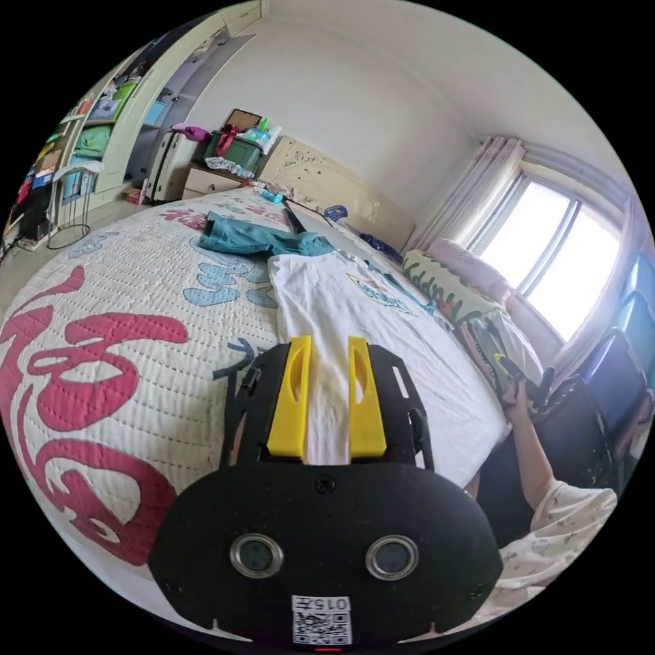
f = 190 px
the shirt near (x=354, y=321) z distance from camera (mm) ... 548
viewer distance to the spot at (x=260, y=168) (mm) ... 2876
